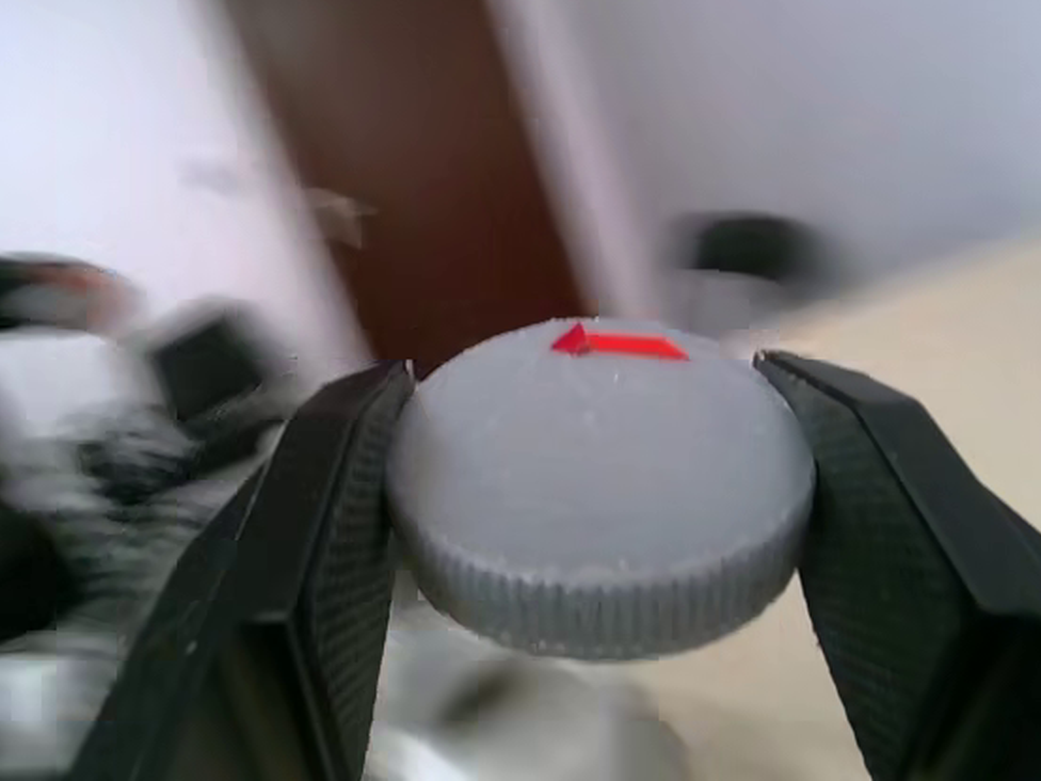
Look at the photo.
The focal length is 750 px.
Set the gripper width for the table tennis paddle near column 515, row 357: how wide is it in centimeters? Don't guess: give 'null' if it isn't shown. null
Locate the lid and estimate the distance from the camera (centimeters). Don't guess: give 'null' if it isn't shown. column 599, row 482, 8.1 cm
